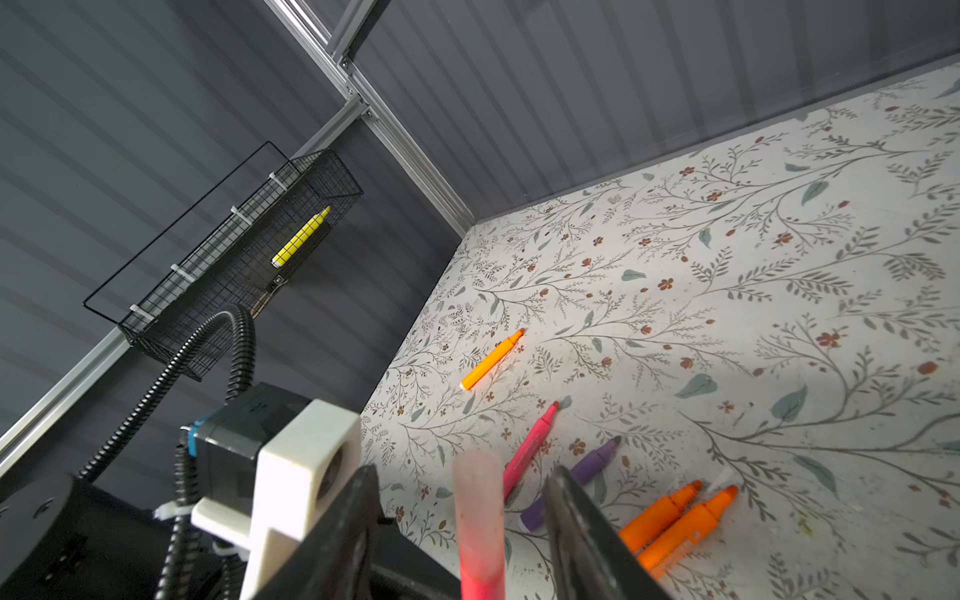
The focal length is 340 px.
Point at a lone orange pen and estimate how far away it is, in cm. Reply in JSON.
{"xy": [490, 359], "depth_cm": 48.8}
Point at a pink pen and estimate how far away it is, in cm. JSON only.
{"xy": [530, 446], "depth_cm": 36.1}
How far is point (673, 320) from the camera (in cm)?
35.3
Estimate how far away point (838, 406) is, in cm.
23.4
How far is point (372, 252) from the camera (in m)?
0.756
